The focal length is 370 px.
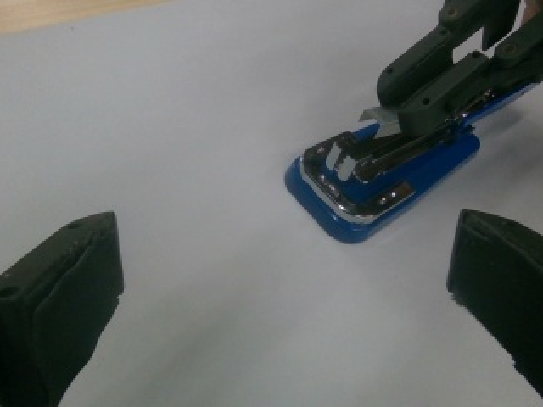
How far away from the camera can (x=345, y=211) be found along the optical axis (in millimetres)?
185

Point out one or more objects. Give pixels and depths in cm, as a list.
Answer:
- chrome magazine (363, 165): 18.5 cm

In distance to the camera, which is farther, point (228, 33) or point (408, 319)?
point (228, 33)

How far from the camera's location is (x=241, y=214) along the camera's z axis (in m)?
0.192

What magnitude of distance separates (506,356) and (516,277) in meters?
0.133

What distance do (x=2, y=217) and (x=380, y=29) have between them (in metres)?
0.334

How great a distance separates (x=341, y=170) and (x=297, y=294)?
62 millimetres

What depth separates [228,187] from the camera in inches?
7.90

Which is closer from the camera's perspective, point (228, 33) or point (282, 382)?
point (282, 382)

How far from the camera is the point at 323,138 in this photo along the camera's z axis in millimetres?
239

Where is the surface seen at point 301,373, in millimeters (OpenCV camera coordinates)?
(12, 69, 150)

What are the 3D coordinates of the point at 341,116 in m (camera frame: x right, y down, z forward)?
(0.048, -0.060, 0.257)

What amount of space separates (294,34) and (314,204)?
0.609ft

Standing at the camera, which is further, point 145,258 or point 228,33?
point 228,33

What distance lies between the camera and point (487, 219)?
0.078 metres

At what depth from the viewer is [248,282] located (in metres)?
0.170

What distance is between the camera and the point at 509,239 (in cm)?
7.1

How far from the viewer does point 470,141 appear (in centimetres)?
24.4
